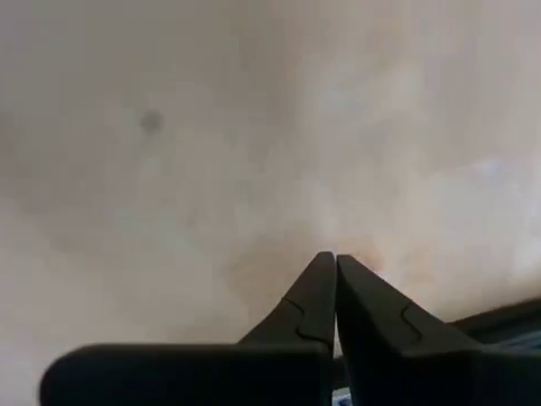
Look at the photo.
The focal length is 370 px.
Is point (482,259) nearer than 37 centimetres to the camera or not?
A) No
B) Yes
B
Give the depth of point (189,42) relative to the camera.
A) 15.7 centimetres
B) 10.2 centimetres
B
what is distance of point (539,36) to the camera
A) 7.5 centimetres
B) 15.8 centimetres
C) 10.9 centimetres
C
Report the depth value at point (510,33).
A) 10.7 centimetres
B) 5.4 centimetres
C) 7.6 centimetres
A
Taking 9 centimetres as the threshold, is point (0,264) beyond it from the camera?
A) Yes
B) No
A
